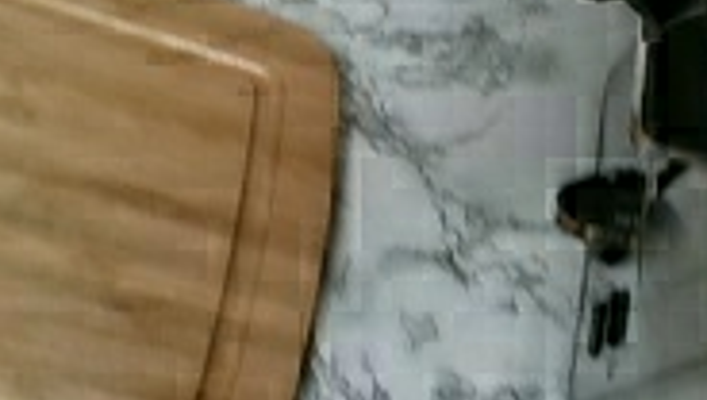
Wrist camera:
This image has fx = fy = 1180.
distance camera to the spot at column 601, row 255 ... 33.1cm
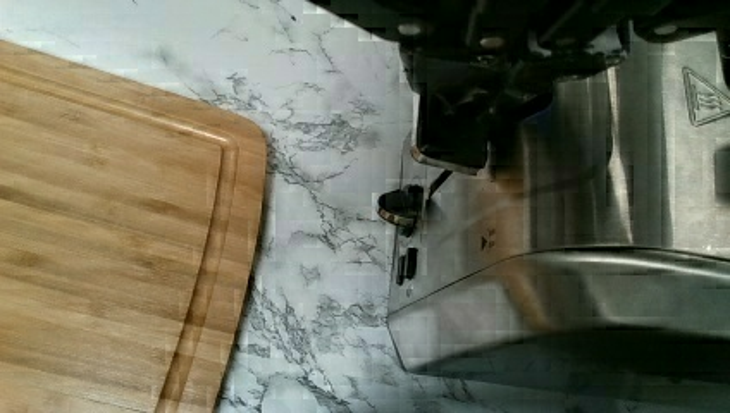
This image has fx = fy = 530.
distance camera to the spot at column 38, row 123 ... 28.7cm
